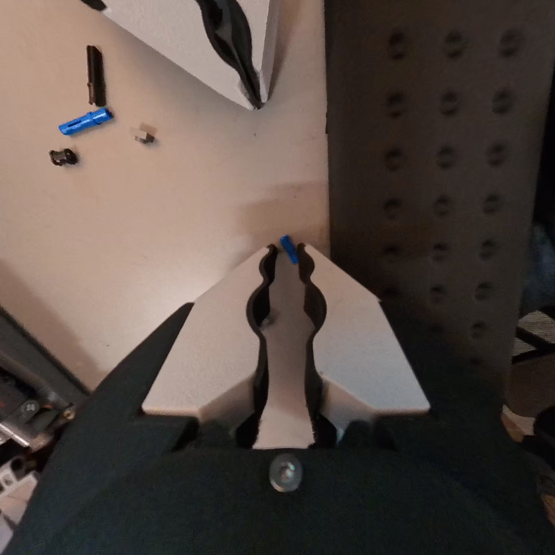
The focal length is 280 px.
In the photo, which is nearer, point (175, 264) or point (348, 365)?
point (348, 365)

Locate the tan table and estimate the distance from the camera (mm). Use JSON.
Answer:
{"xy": [134, 231], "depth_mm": 153}

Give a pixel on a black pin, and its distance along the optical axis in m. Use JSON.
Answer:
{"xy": [95, 74], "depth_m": 0.131}

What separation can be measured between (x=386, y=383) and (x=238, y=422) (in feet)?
0.127

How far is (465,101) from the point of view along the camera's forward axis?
117 millimetres

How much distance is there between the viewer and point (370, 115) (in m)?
0.120

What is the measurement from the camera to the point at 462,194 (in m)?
0.126

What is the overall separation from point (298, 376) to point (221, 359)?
10.9cm

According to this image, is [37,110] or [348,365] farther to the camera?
[37,110]

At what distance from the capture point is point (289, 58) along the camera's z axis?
132 millimetres

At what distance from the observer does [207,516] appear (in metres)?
0.045

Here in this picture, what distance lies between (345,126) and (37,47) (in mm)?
144

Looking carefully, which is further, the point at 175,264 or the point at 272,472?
the point at 175,264

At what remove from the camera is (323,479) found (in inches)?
1.89

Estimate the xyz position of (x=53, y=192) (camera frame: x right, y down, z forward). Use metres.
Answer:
(-0.112, -0.043, 0.148)

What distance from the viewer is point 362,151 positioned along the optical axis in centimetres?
12.4

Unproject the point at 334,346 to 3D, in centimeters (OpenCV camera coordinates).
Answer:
(1.6, 1.9, 7.8)

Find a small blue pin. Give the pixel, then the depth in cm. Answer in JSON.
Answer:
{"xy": [288, 249], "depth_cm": 15.1}

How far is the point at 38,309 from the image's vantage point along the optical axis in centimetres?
16.3

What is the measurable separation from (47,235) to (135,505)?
0.156 meters
